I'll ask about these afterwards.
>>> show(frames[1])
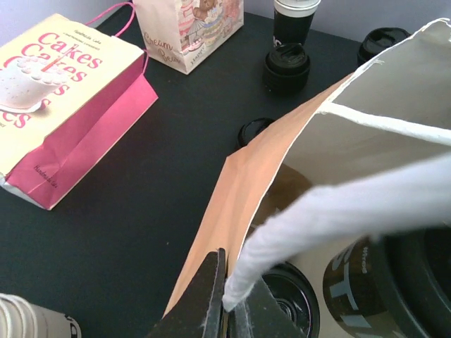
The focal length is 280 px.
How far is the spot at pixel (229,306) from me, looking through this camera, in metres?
0.066 metres.
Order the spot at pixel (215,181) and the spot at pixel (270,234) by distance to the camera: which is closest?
The spot at pixel (270,234).
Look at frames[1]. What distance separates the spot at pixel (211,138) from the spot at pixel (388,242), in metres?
0.378 metres.
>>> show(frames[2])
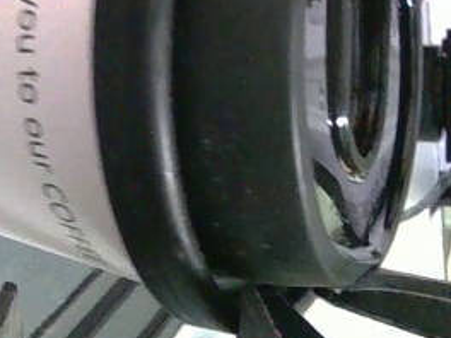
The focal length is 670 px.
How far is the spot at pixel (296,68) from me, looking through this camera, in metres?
0.076 metres.
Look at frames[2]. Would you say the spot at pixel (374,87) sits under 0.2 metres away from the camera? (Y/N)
Y.
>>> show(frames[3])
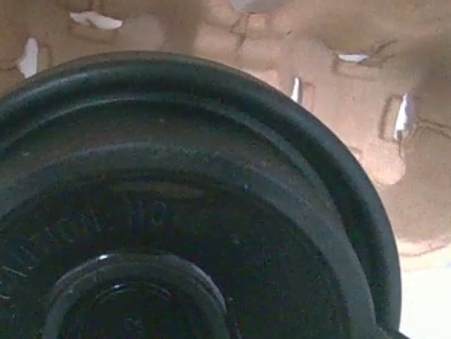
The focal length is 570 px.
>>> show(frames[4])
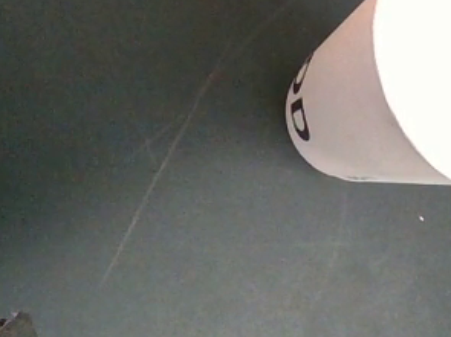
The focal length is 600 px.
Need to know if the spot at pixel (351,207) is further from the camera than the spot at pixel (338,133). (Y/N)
Y.
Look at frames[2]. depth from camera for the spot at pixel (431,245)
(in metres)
0.809 metres.
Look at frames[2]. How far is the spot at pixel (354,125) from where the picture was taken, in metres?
0.112 metres.
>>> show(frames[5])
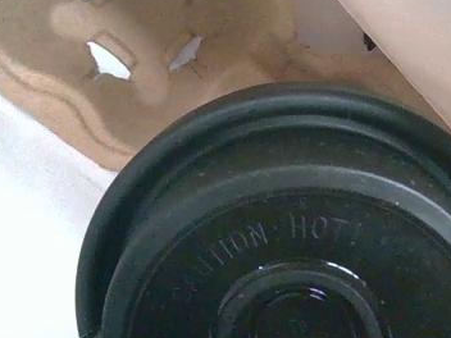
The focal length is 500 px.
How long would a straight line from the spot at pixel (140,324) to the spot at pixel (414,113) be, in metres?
0.061 metres.
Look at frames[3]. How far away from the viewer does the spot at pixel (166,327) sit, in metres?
0.085 metres.
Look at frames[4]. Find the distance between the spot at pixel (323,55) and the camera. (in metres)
0.221 metres.
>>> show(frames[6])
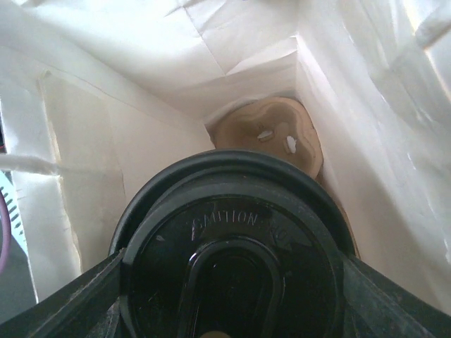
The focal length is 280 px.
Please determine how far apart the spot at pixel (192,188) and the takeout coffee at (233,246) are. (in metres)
0.021 metres.
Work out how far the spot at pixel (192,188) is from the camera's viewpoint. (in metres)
0.081 metres.
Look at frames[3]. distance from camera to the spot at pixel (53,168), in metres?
0.075 metres.
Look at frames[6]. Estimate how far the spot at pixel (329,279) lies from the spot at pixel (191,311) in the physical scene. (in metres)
0.042 metres.
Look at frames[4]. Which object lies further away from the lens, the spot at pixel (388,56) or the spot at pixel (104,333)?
The spot at pixel (104,333).
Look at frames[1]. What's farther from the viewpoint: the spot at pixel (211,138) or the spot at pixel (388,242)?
The spot at pixel (211,138).
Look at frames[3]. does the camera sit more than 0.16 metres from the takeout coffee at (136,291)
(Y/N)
N.
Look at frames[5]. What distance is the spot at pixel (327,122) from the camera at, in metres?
0.091 metres.
